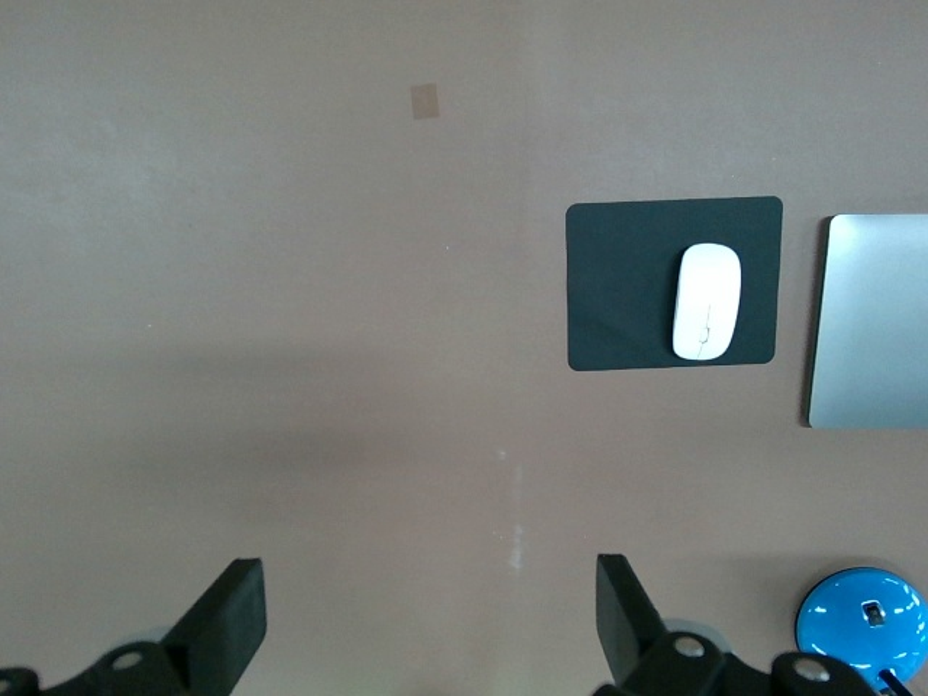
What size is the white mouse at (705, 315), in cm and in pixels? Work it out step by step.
Physical size ≈ 11.4 cm
Endpoints: (700, 360), (714, 244)
Size in pixels = sqrt((714 - 700)^2 + (360 - 244)^2) = 117 px
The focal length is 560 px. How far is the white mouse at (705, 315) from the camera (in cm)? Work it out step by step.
Distance from the camera = focal length * physical size / size in pixels = 560 * 11.4 / 117 = 54.6 cm
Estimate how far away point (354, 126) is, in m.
0.521
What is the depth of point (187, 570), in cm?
61.7
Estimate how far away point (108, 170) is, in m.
0.529
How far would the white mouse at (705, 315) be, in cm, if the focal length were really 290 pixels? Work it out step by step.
Distance from the camera = focal length * physical size / size in pixels = 290 * 11.4 / 117 = 28.3 cm
